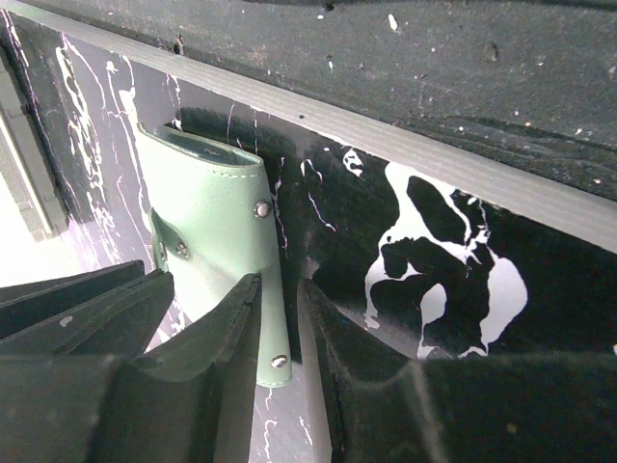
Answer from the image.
Operator: Does the spot at pixel x=467, y=220 sit beyond the 21 centimeters mark from the camera? Return a boolean.
Robot: False
Operator: Tell me how far into the scene the rail at x=463, y=174 sits, measured from the camera. Report lengths in cm.
Robot: 9.5 centimeters
Operator: Find the depth of the spot at pixel x=76, y=177. Report lengths in cm.
Robot: 33.3 centimeters
Operator: How much deeper does the spot at pixel x=351, y=167 sit in the image than the spot at pixel x=550, y=127 (cm)?
Robot: 2.2 centimeters
Operator: Is the spot at pixel x=416, y=166 farther from the camera than the spot at pixel x=120, y=258, or is it the other way around?
Robot: The spot at pixel x=120, y=258
Operator: The spot at pixel x=590, y=267 — depth (cm)?
Robot: 7.8 centimeters
Operator: what is distance between the spot at pixel x=120, y=258 and the rail at x=463, y=174
Report lengths in cm.
Robot: 32.3 centimeters
